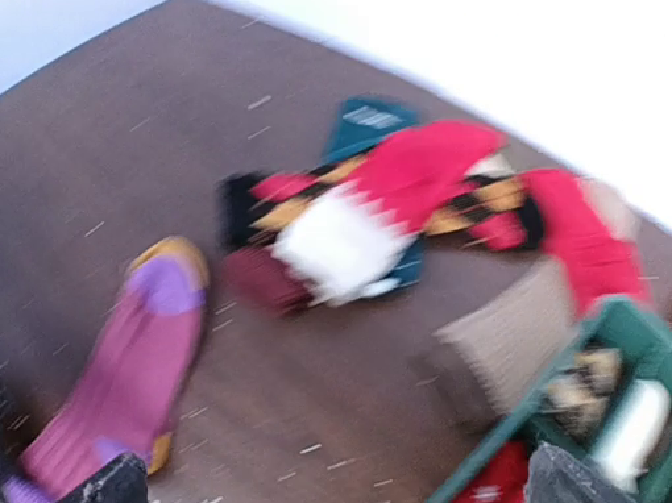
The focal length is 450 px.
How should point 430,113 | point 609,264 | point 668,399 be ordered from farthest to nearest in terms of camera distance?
point 430,113
point 609,264
point 668,399

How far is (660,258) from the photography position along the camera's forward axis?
1.348ft

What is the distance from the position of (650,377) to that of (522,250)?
0.168 m

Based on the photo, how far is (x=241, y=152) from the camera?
0.449m

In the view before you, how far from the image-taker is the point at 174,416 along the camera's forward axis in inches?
11.67

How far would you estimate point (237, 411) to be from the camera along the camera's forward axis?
30.4 cm

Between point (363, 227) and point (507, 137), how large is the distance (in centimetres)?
25.7

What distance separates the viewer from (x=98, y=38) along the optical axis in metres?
0.586

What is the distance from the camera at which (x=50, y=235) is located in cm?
37.5

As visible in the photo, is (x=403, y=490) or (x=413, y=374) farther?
(x=413, y=374)

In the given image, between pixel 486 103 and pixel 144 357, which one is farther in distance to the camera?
pixel 486 103

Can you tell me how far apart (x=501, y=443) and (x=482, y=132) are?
0.333m

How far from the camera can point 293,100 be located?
0.503 meters

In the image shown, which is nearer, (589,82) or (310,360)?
(310,360)

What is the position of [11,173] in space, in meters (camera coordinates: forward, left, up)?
(0.418, 0.374, 0.089)

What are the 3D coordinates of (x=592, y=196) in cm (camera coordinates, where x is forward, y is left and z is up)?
(43.0, -27.8, 5.8)

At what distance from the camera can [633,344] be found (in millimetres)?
283

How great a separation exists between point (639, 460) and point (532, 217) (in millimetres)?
238

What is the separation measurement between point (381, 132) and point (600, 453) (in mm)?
363

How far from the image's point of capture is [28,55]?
0.538 metres

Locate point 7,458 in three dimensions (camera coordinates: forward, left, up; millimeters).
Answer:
(253, 250, -160)

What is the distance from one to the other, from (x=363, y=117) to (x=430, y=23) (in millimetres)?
161

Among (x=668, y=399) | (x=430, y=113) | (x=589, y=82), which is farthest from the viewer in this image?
(x=430, y=113)
